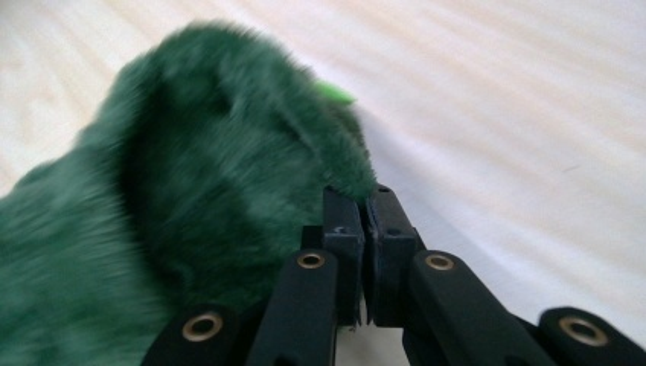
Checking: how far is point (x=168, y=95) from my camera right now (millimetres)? 144 millimetres
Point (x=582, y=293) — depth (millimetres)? 119 millimetres
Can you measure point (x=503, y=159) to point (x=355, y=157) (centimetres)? 7.6 centimetres
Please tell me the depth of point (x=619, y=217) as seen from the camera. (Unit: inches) 5.0 inches
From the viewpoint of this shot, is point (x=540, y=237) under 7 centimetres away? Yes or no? no
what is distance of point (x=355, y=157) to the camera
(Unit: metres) 0.106 metres
